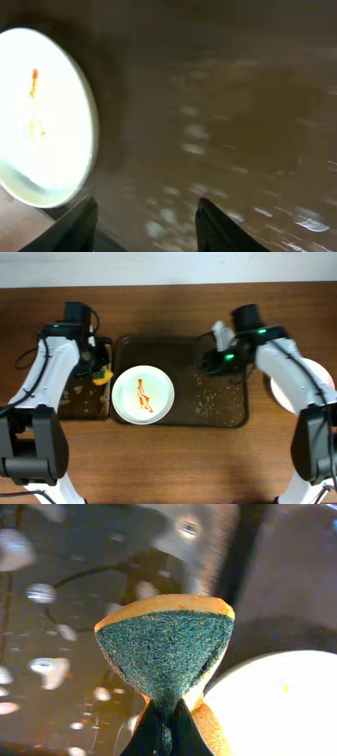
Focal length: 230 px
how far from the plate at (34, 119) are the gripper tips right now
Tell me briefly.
roughly 21.1 centimeters
